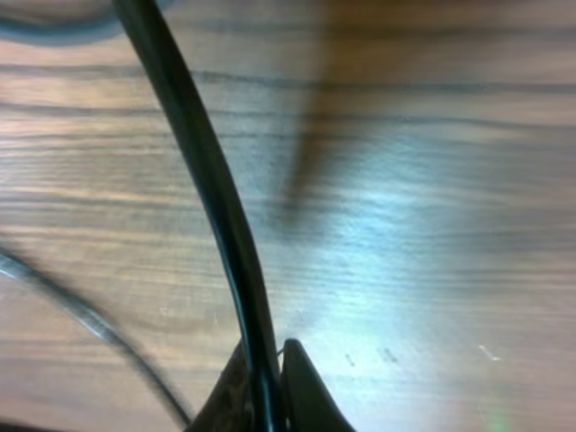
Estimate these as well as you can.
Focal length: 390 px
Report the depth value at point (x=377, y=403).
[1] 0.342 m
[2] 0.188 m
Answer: [2] 0.188 m
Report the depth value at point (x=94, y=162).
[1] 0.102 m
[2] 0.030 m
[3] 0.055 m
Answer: [1] 0.102 m
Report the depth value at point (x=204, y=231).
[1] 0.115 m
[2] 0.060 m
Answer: [1] 0.115 m
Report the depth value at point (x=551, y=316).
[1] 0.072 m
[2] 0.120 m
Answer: [2] 0.120 m
